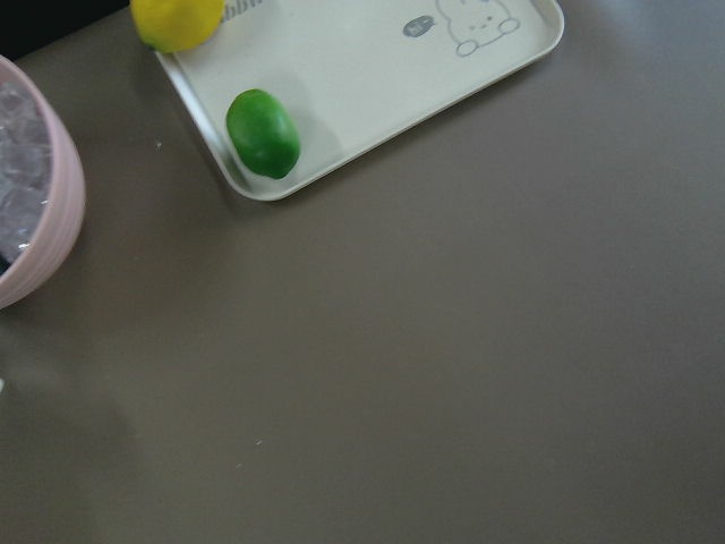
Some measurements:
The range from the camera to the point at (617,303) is 15.7 inches.
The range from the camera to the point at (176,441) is 15.4 inches.
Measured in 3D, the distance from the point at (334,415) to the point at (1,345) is 10.5 inches.
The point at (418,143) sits 16.8 inches from the camera.
